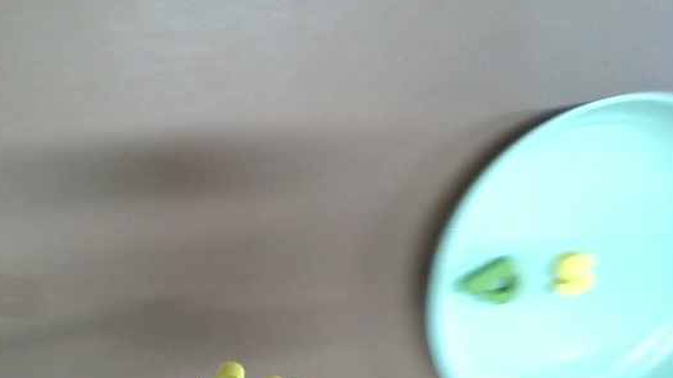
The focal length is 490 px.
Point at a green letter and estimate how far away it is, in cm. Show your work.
Location: (491, 279)
Endpoints: (473, 295), (517, 270)
Apparent size = √((517 − 473)² + (295 − 270)²) = 51 px
True size ≈ 2.9 cm
Depth = focal length × true size / apparent size = 490 × 2.9 / 51 = 27.9 cm
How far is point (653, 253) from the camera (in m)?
0.29
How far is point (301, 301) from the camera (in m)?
0.27
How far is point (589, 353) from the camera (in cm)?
29.9
